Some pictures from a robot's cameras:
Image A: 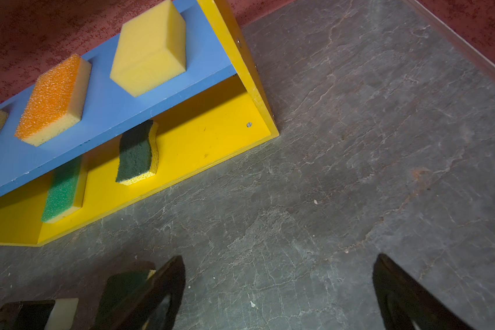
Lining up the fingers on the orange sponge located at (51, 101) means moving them 278 mm left and 38 mm up.
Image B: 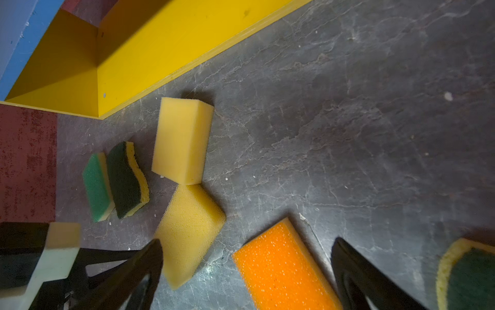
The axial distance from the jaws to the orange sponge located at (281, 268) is 36 mm.
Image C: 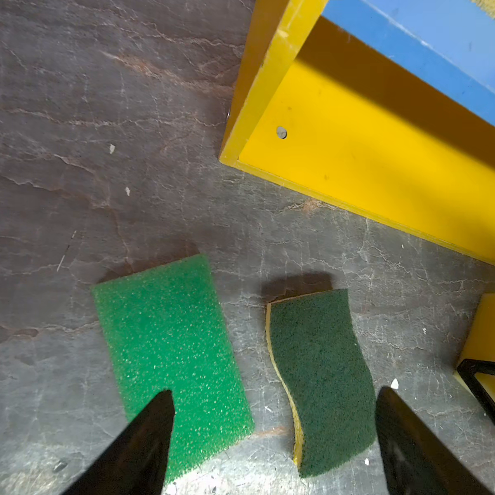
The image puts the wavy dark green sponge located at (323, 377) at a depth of 198 mm.
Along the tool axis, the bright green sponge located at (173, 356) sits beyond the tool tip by 60 mm.
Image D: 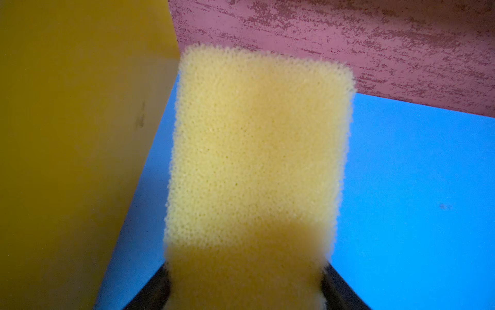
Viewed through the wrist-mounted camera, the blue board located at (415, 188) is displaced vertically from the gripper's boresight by 6 mm up.
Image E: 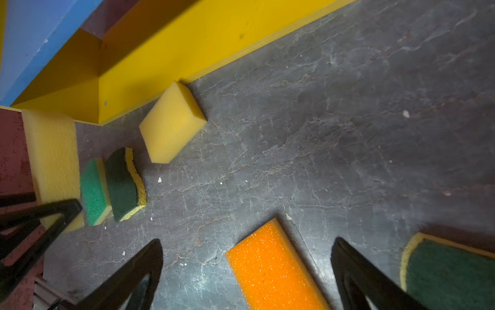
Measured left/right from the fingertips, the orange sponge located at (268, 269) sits 23 mm right.
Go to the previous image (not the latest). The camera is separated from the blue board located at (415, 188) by 133 mm.
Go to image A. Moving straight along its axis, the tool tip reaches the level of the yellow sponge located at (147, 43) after 171 mm.
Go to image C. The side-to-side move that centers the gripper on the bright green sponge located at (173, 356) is 61 mm left.
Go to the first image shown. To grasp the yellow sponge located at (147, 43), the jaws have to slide left.
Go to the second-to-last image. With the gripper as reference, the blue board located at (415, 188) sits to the right.
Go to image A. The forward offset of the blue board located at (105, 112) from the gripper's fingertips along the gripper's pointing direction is 166 mm.
